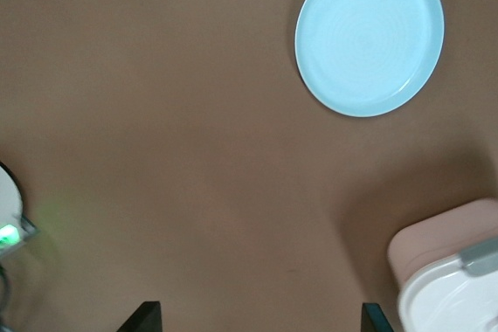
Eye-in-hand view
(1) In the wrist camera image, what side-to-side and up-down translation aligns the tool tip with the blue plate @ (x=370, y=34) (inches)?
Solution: Right 4.8 inches, up 9.5 inches
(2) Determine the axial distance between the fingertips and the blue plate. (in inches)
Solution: 11.3 inches
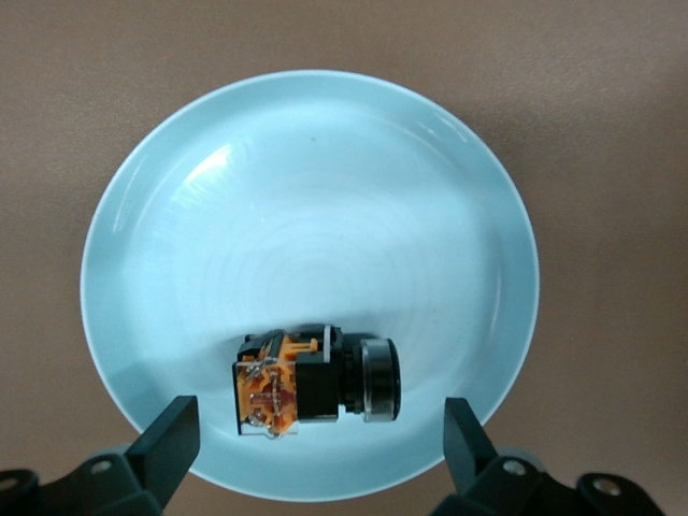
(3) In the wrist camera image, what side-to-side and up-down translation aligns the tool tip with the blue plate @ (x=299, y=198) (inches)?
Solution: Left 0.4 inches, up 3.5 inches
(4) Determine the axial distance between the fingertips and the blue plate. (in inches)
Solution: 0.6 inches
